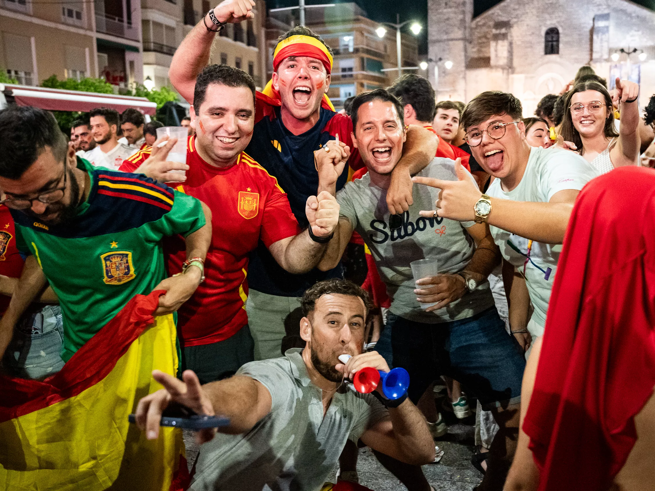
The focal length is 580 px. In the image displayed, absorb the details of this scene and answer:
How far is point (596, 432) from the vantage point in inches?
63.5

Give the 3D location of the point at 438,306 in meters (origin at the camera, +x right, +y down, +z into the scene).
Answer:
(0.62, 0.34, 3.25)

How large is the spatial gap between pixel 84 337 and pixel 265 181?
126 centimetres

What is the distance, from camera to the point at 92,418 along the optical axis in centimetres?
280

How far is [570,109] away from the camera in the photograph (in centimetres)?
532

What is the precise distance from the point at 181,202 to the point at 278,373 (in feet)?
3.18

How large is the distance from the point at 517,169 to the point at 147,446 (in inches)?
93.9

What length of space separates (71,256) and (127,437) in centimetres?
89

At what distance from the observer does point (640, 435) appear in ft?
5.41

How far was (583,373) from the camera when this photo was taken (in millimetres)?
1580

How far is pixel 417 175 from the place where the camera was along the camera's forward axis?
357 cm

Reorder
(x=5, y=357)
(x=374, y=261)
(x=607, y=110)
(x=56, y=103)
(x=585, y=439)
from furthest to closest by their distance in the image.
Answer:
(x=56, y=103), (x=607, y=110), (x=374, y=261), (x=5, y=357), (x=585, y=439)

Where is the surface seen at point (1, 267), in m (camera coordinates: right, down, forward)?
(-1.78, 0.12, 3.30)

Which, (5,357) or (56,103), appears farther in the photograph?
(56,103)

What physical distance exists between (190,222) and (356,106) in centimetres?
139

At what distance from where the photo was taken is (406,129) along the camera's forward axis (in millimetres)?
3848

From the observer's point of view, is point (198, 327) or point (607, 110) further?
point (607, 110)

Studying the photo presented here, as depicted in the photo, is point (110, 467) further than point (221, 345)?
No

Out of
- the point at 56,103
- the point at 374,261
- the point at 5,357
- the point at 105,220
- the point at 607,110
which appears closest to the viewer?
the point at 105,220

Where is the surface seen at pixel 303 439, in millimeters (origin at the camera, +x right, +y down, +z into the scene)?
(-110, 886, 2683)

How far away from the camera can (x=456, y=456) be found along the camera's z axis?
4.04 metres

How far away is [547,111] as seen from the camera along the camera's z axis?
794 centimetres

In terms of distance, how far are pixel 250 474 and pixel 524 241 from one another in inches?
73.5
